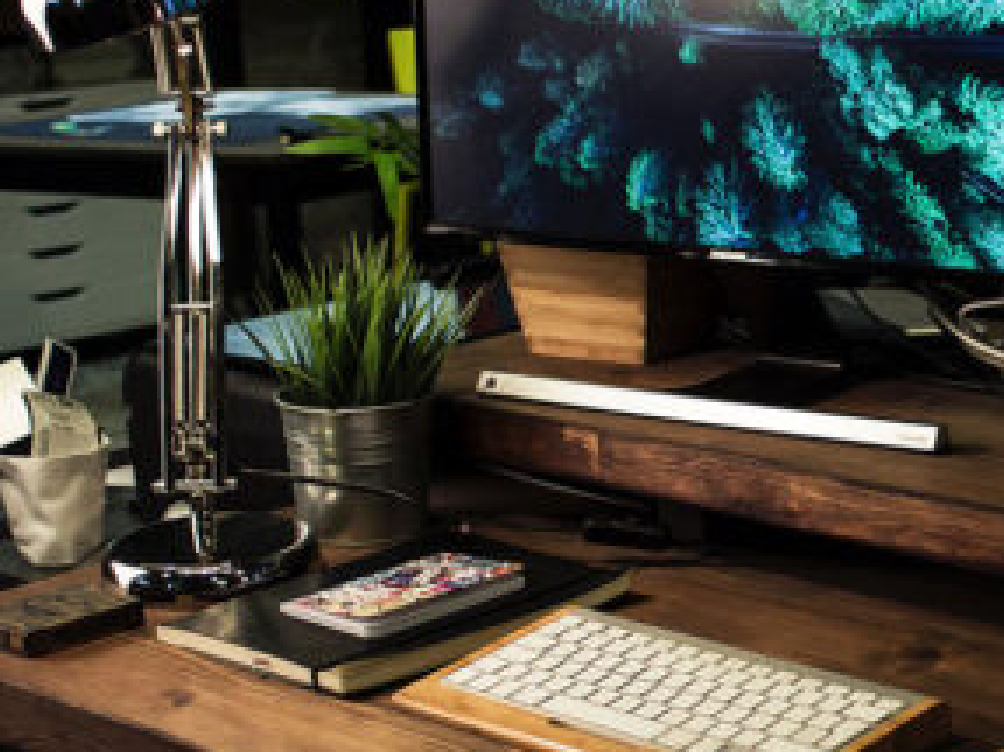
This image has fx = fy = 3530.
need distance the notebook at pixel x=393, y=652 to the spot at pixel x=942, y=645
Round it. 1 ft
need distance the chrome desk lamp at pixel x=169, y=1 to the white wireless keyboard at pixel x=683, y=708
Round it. 2 ft
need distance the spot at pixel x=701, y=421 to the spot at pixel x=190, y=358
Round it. 1 ft
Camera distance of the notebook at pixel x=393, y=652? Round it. 6 ft
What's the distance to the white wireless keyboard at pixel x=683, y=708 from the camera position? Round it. 6 ft
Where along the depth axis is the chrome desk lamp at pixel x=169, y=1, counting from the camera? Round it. 7 ft
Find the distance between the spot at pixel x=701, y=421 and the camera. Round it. 7 ft
